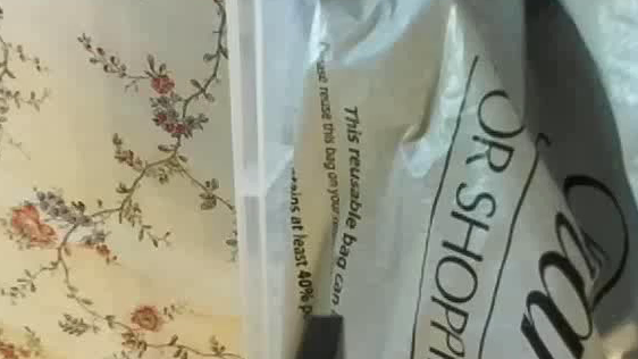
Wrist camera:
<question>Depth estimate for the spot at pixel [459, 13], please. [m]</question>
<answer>around 0.248 metres</answer>
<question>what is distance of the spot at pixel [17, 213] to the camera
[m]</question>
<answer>around 0.621 metres</answer>
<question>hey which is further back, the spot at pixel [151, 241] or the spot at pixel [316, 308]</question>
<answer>the spot at pixel [151, 241]</answer>
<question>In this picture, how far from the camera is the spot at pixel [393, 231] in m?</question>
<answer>around 0.268 metres</answer>
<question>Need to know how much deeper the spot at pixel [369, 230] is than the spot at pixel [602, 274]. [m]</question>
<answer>around 0.049 metres</answer>
